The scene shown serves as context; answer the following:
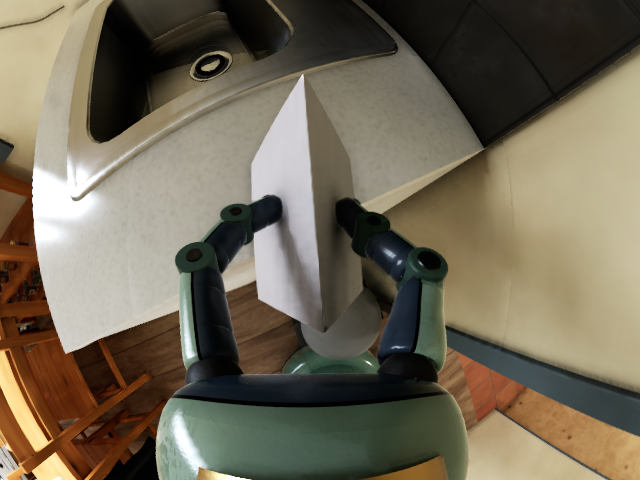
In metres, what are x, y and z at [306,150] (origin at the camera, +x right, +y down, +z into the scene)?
(-0.004, -0.025, 0.066)

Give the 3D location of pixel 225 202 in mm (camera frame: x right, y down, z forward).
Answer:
(-70, -28, 171)

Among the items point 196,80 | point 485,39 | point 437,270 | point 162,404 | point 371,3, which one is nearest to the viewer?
point 437,270

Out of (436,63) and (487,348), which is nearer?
(436,63)

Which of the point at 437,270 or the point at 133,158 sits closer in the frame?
the point at 437,270

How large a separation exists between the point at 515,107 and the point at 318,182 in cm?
19.8

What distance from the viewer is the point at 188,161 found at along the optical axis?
0.172m

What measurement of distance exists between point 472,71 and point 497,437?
68.72 inches

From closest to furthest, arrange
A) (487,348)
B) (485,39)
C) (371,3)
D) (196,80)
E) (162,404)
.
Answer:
1. (485,39)
2. (371,3)
3. (487,348)
4. (196,80)
5. (162,404)

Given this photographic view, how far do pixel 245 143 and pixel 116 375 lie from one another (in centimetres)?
123.8

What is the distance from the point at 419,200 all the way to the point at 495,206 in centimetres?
15.9

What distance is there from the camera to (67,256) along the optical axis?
0.153m

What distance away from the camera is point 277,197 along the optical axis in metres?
0.086

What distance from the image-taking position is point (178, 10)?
0.320m

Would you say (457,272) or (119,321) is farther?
(457,272)

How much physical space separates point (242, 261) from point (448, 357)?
51.79 inches

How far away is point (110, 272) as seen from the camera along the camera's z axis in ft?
0.516

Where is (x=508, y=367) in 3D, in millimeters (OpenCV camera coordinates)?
(290, 196, 262)

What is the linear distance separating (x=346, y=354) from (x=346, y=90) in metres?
0.683

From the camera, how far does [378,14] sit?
8.05 inches

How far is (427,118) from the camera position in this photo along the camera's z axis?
0.192 metres

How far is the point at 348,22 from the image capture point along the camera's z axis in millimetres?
196

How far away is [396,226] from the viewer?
50.7 centimetres
